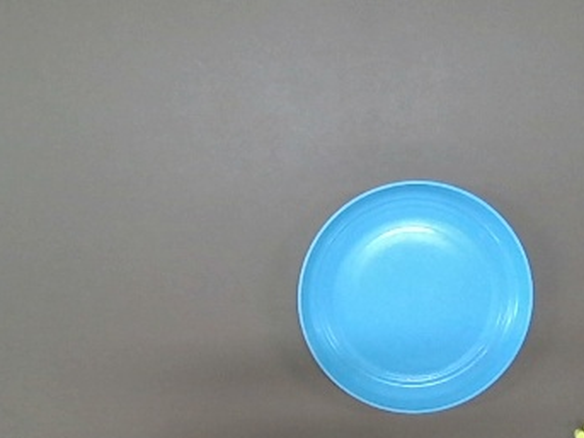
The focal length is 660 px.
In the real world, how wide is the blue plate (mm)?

approximately 196 millimeters

